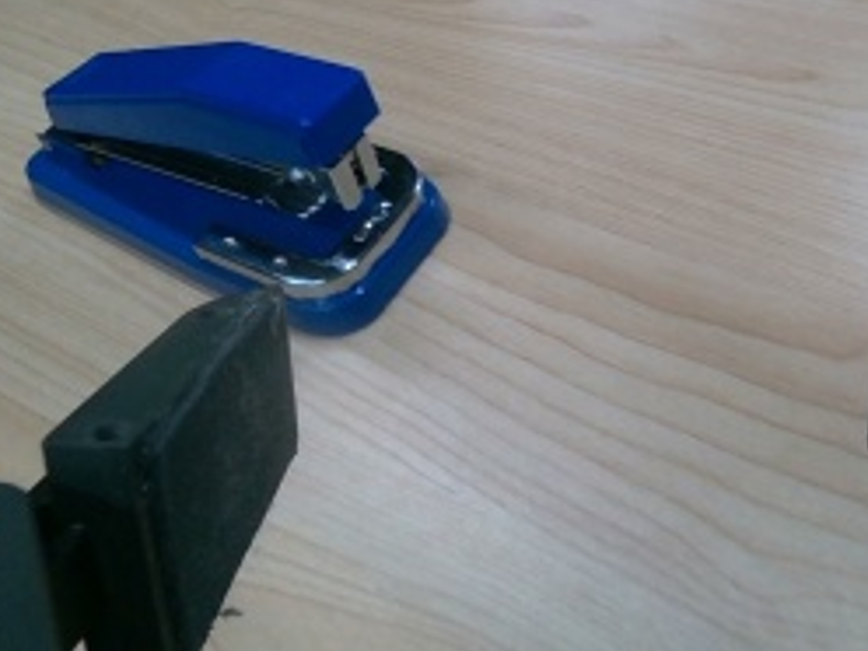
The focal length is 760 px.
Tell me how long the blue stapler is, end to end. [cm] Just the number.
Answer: 11.5
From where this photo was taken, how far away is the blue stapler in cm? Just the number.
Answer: 19.6
